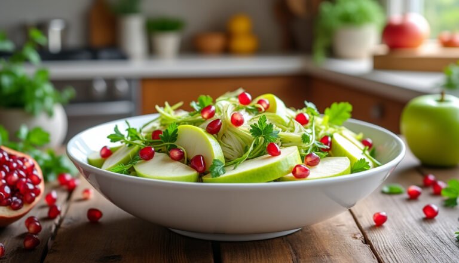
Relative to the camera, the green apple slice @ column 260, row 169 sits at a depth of 73 centimetres.
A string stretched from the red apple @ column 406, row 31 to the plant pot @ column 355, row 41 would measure 25 centimetres.
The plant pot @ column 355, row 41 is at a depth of 175 centimetres.
